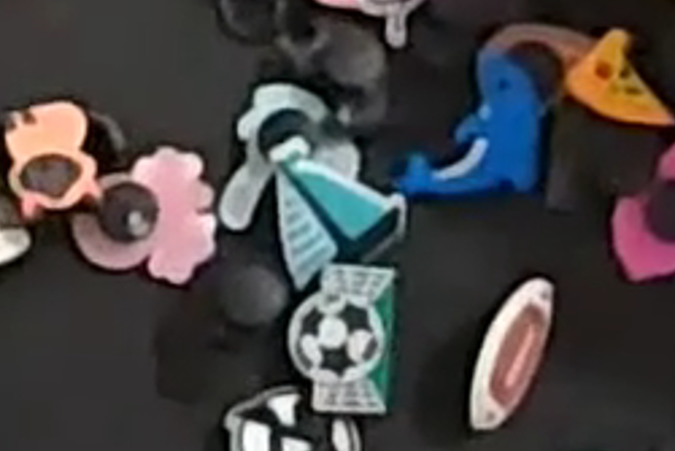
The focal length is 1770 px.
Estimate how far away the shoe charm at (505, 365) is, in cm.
33.2
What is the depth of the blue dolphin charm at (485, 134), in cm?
33.8
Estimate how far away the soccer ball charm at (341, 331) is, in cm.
33.7
